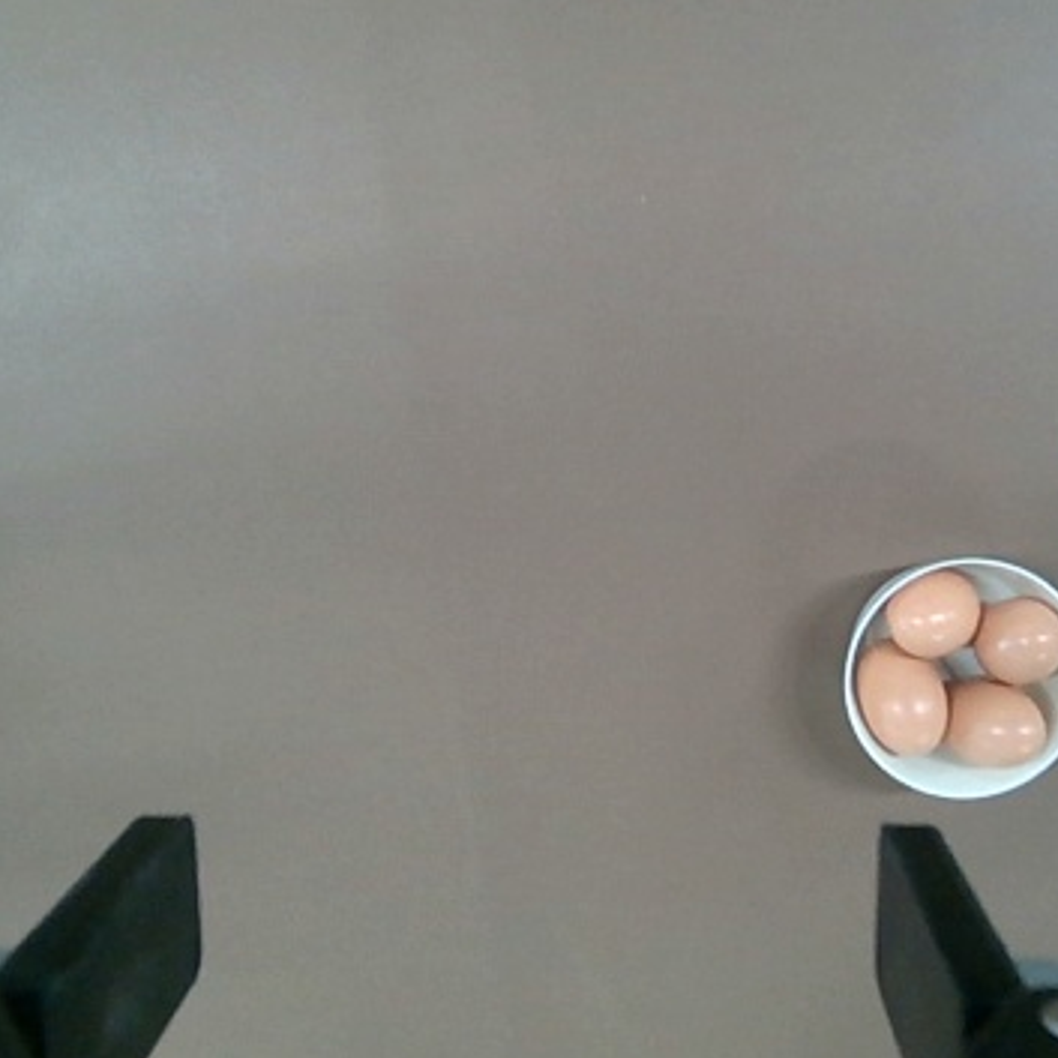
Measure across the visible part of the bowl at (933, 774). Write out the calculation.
Actual size: about 11.5 cm
Edges: (969, 558), (969, 798)
Apparent size = 798 - 558 = 240 px
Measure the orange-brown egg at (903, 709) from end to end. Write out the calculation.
Actual size: about 5.0 cm
Edges: (891, 647), (912, 753)
Apparent size = sqrt((912 - 891)^2 + (753 - 647)^2) = 108 px
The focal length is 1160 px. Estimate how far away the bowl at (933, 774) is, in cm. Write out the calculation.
Distance = focal length * actual size / apparent size = 1160 * 11.5 / 240 = 55.6 cm
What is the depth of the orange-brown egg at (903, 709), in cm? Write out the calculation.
Distance = focal length * actual size / apparent size = 1160 * 5.0 / 108 = 53.7 cm
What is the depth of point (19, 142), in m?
0.568
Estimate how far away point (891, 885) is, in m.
0.141
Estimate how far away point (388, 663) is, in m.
0.596
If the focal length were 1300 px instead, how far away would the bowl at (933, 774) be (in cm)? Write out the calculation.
Distance = focal length * actual size / apparent size = 1300 * 11.5 / 240 = 62.3 cm
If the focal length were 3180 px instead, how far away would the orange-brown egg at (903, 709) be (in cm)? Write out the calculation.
Distance = focal length * actual size / apparent size = 3180 * 5.0 / 108 = 147.2 cm
